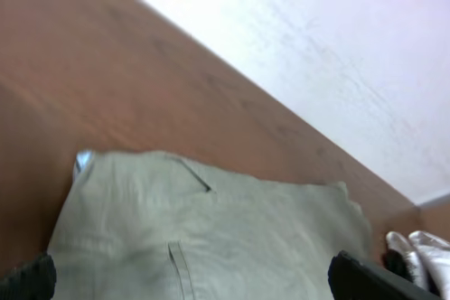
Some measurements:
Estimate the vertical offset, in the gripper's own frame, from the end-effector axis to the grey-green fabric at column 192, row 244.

13.3 cm down

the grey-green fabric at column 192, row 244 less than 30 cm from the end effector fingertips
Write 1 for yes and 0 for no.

1

